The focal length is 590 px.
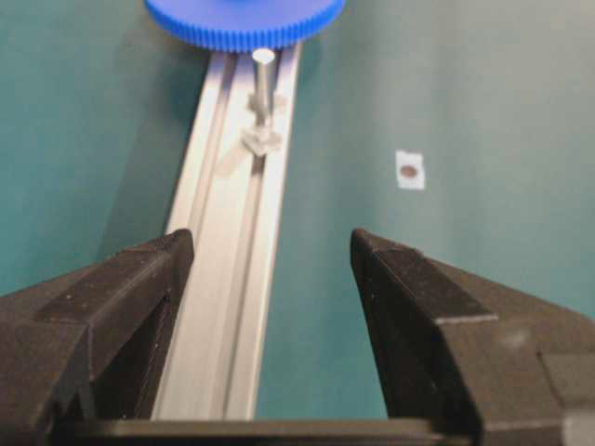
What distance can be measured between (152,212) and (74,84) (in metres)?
0.140

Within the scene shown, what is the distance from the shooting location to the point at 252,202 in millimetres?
353

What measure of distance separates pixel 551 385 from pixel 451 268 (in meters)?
0.044

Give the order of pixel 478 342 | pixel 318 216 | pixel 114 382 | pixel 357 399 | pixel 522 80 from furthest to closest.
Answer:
pixel 522 80, pixel 318 216, pixel 357 399, pixel 114 382, pixel 478 342

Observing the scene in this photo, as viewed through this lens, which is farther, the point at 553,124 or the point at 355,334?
the point at 553,124

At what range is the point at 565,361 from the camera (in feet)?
0.289

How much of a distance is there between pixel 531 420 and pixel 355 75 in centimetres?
39.5

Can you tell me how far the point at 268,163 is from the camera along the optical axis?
14.17 inches

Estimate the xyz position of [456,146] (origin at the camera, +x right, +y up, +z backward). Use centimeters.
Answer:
(11.6, 5.0, -40.5)

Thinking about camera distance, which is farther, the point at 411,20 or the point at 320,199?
the point at 411,20

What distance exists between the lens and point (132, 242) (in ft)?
1.156

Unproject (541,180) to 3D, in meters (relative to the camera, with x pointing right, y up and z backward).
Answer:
(0.167, 0.025, -0.387)

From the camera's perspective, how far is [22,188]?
37.6 cm

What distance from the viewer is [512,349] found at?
90 mm

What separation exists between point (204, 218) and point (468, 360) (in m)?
0.264

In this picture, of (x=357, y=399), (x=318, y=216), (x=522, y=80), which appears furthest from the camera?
(x=522, y=80)

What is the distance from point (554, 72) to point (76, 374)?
17.95 inches

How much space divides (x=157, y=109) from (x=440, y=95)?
20.6 centimetres

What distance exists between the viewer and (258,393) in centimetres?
29.9

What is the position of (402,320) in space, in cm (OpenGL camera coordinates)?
(2.3, -2.0, -11.8)

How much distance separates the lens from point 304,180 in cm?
38.4

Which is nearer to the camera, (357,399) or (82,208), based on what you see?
(357,399)

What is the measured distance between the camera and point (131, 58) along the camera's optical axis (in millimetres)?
456
